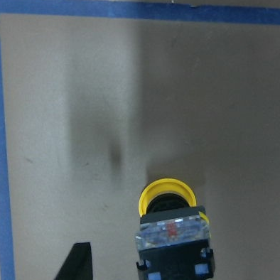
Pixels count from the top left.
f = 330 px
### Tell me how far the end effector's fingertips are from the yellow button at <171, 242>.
~1.1 centimetres

